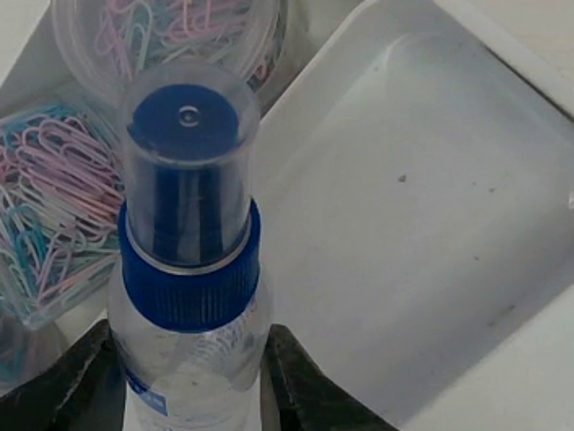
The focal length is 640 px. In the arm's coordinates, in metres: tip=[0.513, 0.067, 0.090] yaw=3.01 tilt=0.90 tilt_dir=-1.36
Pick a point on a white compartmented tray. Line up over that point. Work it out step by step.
White compartmented tray: pixel (475, 264)
Where the gripper would land: (275, 310)
Gap right in the image ≈ 0.059 m
Gap up in the image ≈ 0.016 m
Image right, in the arm's axes = (cos(yaw), sin(yaw)) = (cos(3.01), sin(3.01)) = (-0.991, 0.131)
Image up, in the arm's axes = (-sin(yaw), cos(yaw)) = (-0.131, -0.991)
Move = gap right * image right + gap up * image up = 0.059 * (-0.991, 0.131) + 0.016 * (-0.131, -0.991) = (-0.061, -0.008) m
Target = tip + move = (0.513, 0.067) + (-0.061, -0.008) = (0.452, 0.059) m
Distance to move = sqrt((-0.061)^2 + (-0.008)^2) = 0.062 m
Lined up to begin with (within 0.02 m)? 0.062 >= 0.02, so no
